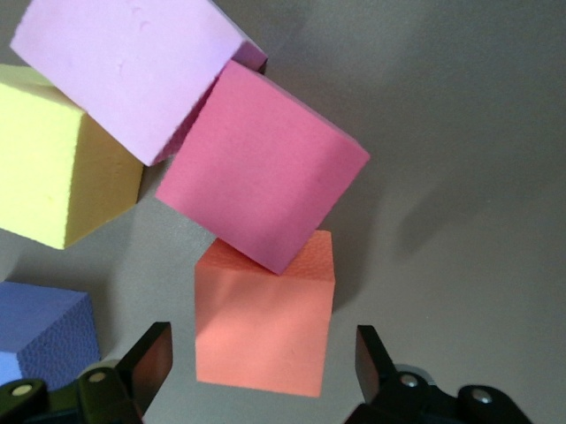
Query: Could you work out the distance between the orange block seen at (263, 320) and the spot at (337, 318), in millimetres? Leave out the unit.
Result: 81
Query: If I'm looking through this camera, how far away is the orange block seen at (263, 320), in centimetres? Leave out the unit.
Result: 14.9
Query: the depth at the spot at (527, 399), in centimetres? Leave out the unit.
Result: 22.0
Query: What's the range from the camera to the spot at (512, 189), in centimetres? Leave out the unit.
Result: 17.8
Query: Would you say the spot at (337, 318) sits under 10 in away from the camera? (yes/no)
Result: Yes
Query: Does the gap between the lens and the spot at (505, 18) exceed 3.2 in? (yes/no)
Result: Yes
